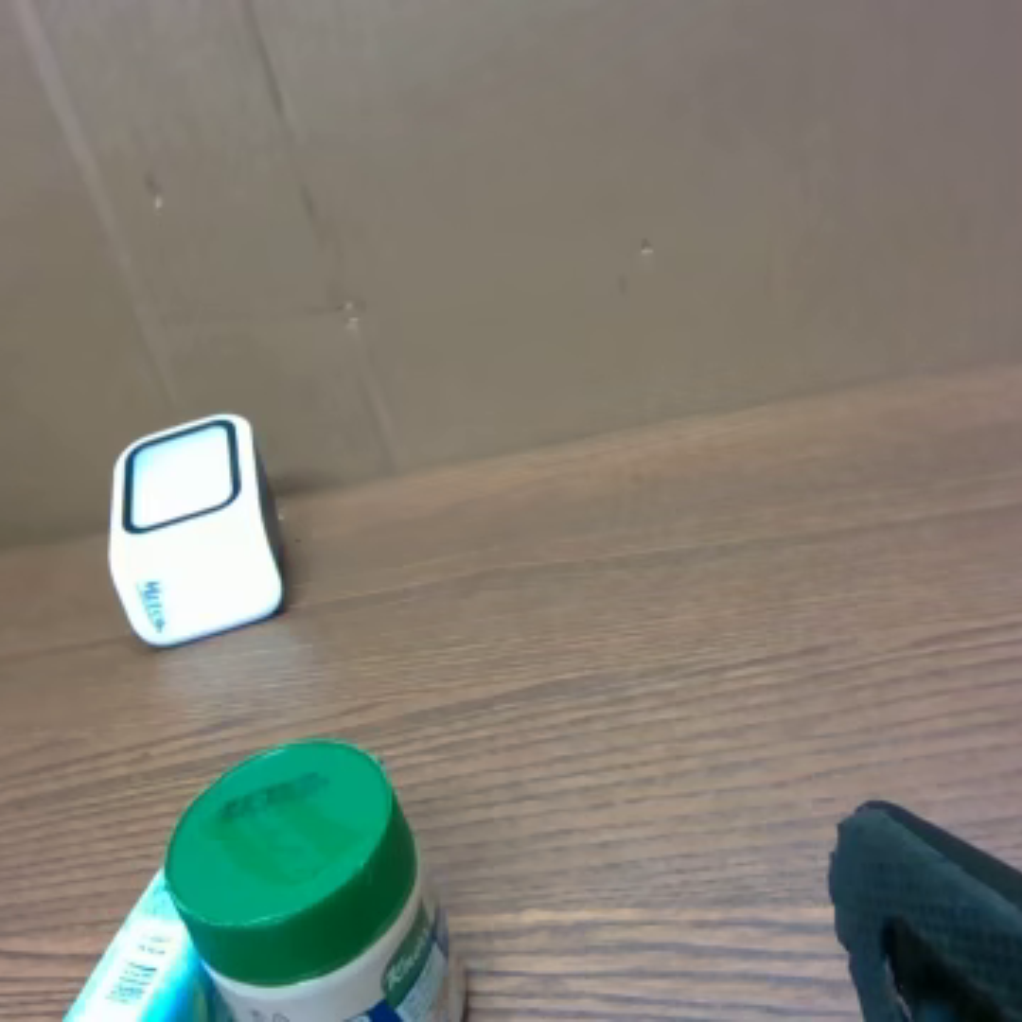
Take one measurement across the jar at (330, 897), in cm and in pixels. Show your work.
Physical span ≈ 6.1 cm
Edges: (196, 952), (417, 863)
Span in pixels = √((417 − 196)² + (952 − 863)²) = 238 px
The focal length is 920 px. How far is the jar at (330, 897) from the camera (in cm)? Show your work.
Distance = focal length × physical span / span in pixels = 920 × 6.1 / 238 = 23.6 cm
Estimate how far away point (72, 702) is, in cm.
50.5
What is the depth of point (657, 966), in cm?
27.3
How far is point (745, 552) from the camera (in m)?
0.45
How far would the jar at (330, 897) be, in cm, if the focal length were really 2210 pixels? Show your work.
Distance = focal length × physical span / span in pixels = 2210 × 6.1 / 238 = 56.6 cm
